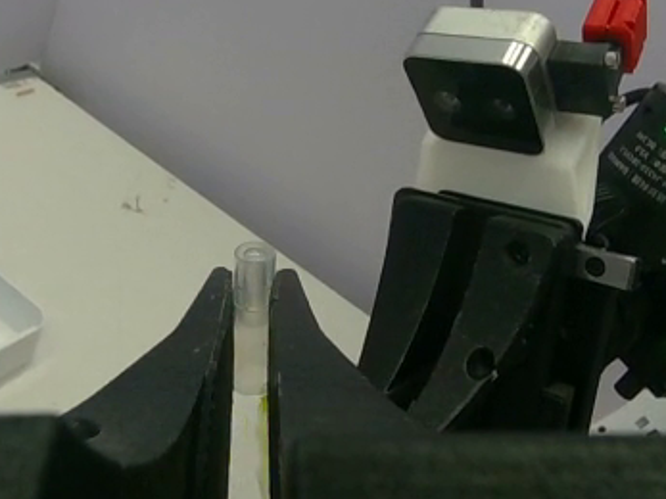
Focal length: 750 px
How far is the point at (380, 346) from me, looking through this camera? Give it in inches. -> About 9.1 in
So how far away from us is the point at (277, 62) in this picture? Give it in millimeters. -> About 851 mm
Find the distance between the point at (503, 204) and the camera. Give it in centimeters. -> About 24.2 cm
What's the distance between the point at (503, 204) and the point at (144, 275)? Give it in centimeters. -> About 56.0 cm
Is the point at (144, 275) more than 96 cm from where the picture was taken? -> No
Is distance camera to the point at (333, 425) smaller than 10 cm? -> Yes
